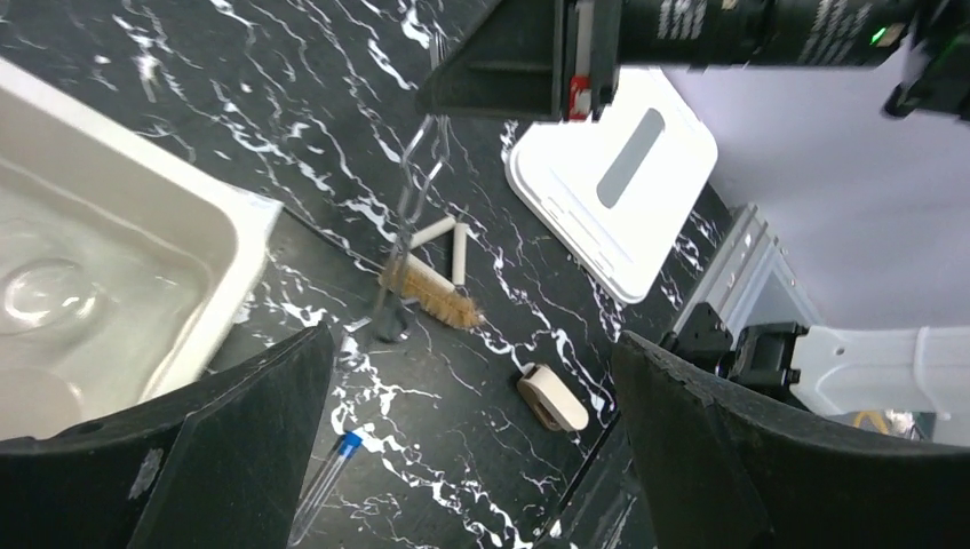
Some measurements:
Q: How wide does the brush at 453,308 measure? Measure in inches.
A: 1.3 inches
Q: What distance is the pale beige rectangular plastic tub at 69,145 from the camera at? Measure in inches.
A: 8.7 inches
Q: How long is the brush at 453,308 physically? Measure in inches.
A: 3.0 inches
